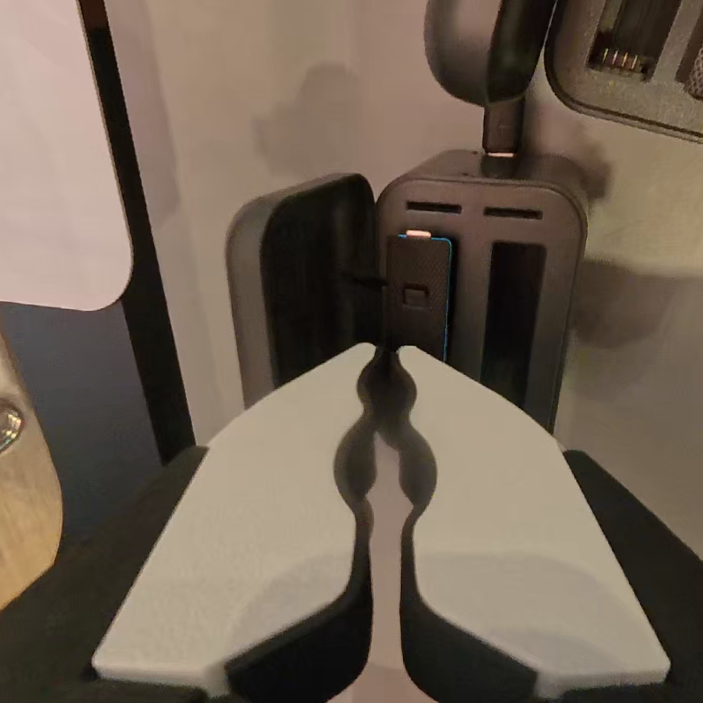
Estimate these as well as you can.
Out of the point at 24,473 and the point at 294,697, the one further from the camera is the point at 24,473.
Out of the point at 642,581 and the point at 232,412, the one further from the camera is the point at 232,412.
Out of the point at 348,144 and the point at 438,604, the one further from the camera is the point at 348,144.
The camera sees the point at 346,484 at a depth of 95 millimeters.
Measured point to point, the point at 438,604 and the point at 346,484 are 30 millimeters apart.
The estimated distance from the point at 24,473 to the point at 642,581 is 142 millimeters.
